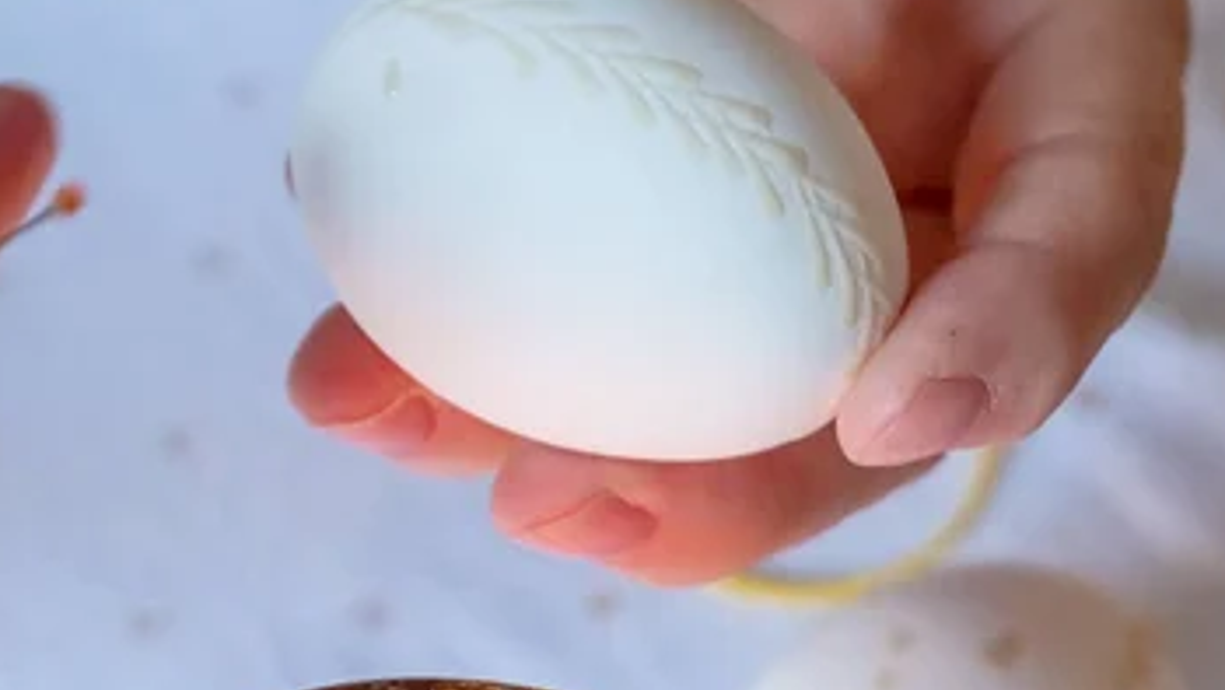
Input: Need to know the nearer one: the white egg seen at (600, 201) or pixel (1069, 117).
Output: The white egg seen at (600, 201).
Input: Find the depth of pixel (771, 180).
Output: Roughly 331 millimeters.
Input: Pixel (194, 604) is how far from the camera?
Output: Roughly 434 millimeters.
Input: What's the camera's distance to pixel (442, 162)?
Output: Roughly 335 millimeters.
Input: Estimate the true distance between pixel (194, 604) and pixel (771, 180).
Output: Roughly 127 millimeters.
